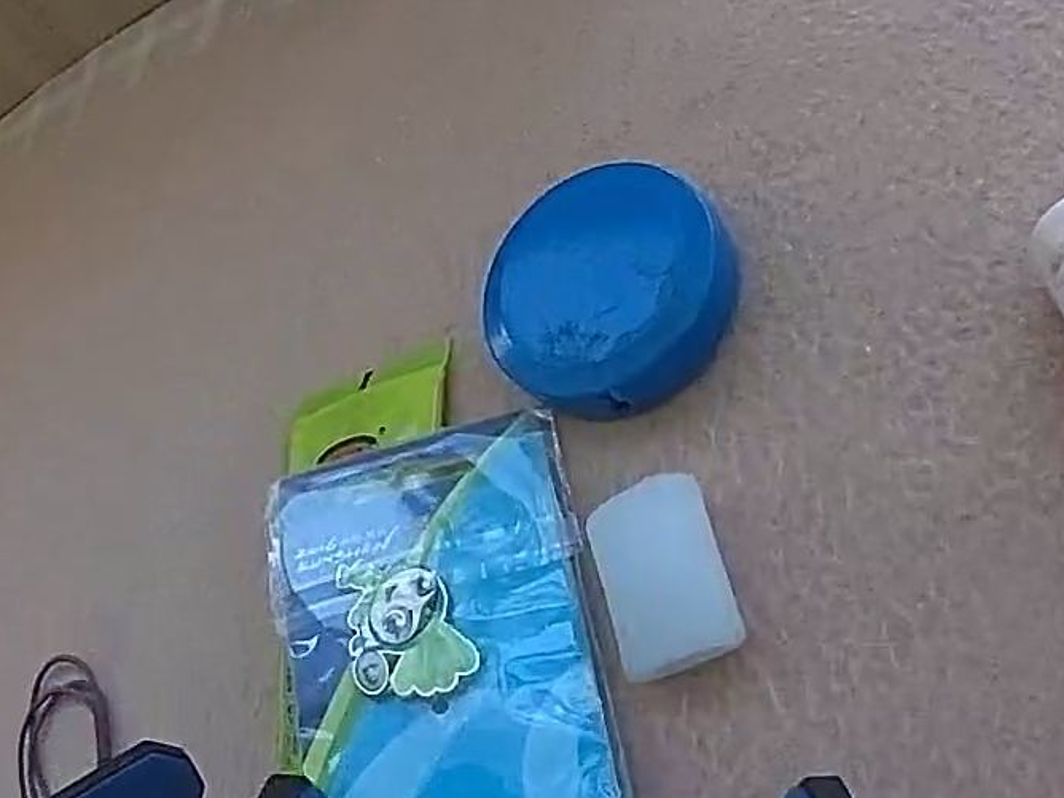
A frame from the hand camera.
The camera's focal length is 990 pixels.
1. If this photo were printed on thin paper and viewed from the front, which side would the green tube be on, right or left?
left
2. If the robot collected items in top-down order as shown in the photo, which of the green tube or the blue packet at x=467, y=714 would be collected earlier?
the green tube
3. If the image were rotated 180 degrees, which side of the small translucent white block at x=661, y=574 would the green tube be on, right or left?
right
4. If the image were spun a whole turn in its own plane, would the small translucent white block at x=661, y=574 lie to the right or left of the blue packet at x=467, y=714?
right
